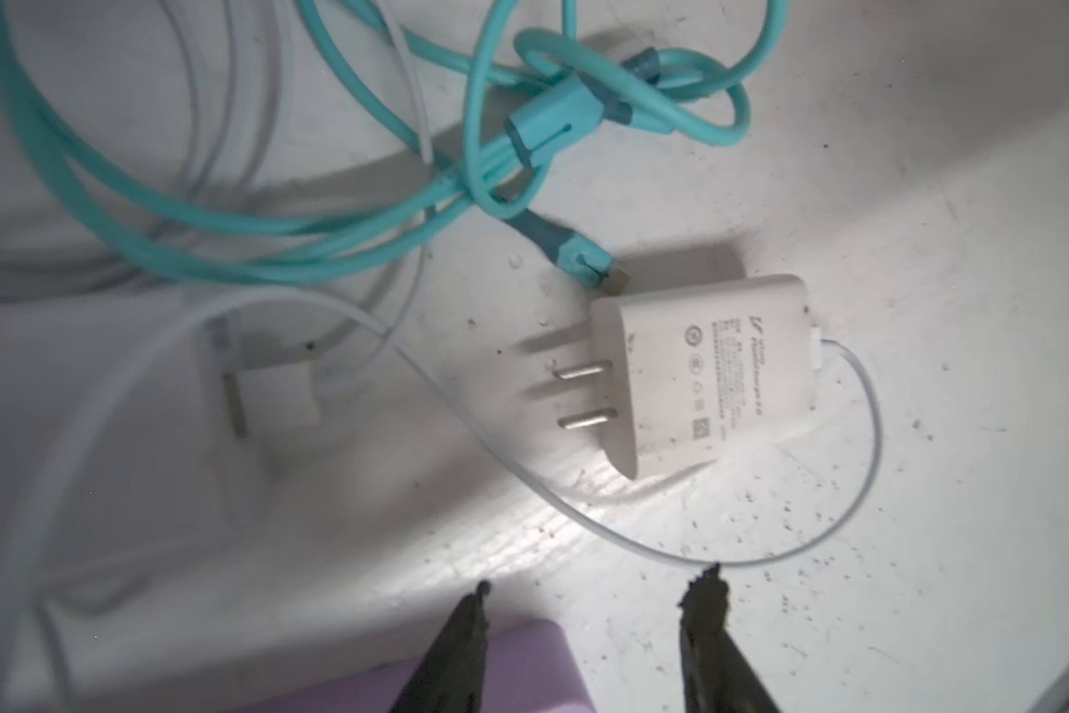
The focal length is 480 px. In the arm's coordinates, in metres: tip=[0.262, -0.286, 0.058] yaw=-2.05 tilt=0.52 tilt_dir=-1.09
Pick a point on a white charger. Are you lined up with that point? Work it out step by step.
White charger: at (706, 355)
Where the gripper would land: (522, 523)
Error right in the picture ≈ 0.044 m
Error up in the picture ≈ 0.046 m
Picture right, in the arm's axes = (cos(yaw), sin(yaw)) = (cos(-2.05), sin(-2.05)) = (-0.461, -0.887)
Picture up, in the arm's axes = (-sin(yaw), cos(yaw)) = (0.887, -0.461)
Move = error right × picture right + error up × picture up = 0.044 × (-0.461, -0.887) + 0.046 × (0.887, -0.461) = (0.021, -0.060) m
Target = tip + move = (0.262, -0.286) + (0.021, -0.060) = (0.283, -0.346) m
Distance to move = √(0.021² + (-0.060)²) = 0.064 m
Lined up (within 0.02 m)? 0.064 ≥ 0.02, so no
